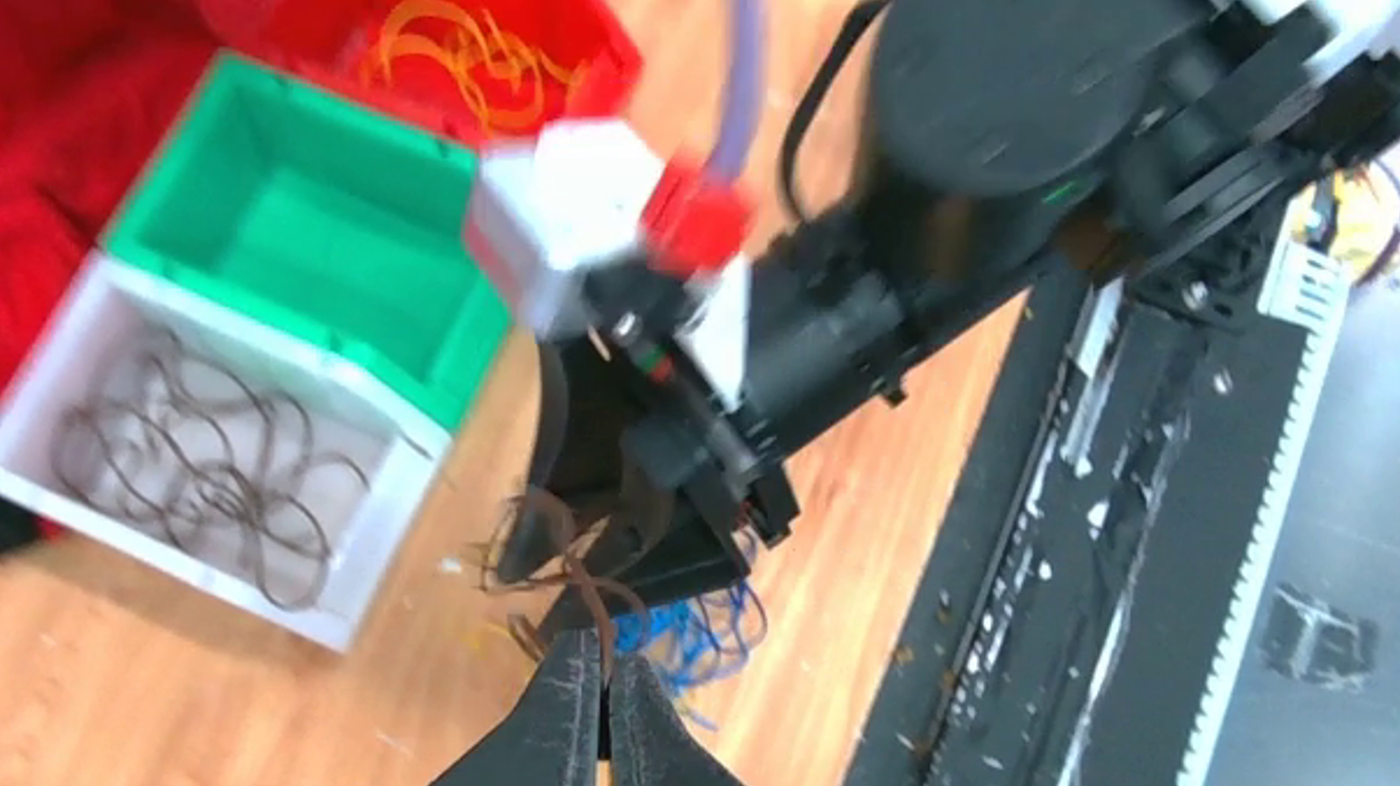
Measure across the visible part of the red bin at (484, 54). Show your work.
Actual span ≈ 20.1 cm
Edge pixels: (256, 58), (640, 58)
Apparent span = 640 - 256 = 384 px
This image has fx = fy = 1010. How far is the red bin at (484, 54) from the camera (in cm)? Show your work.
Depth = focal length * actual span / apparent span = 1010 * 20.1 / 384 = 52.9 cm
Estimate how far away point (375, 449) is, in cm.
52.8
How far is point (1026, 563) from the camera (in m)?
0.529
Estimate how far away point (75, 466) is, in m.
0.501
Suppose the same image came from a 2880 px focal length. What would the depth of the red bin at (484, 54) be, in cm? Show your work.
Depth = focal length * actual span / apparent span = 2880 * 20.1 / 384 = 150.8 cm
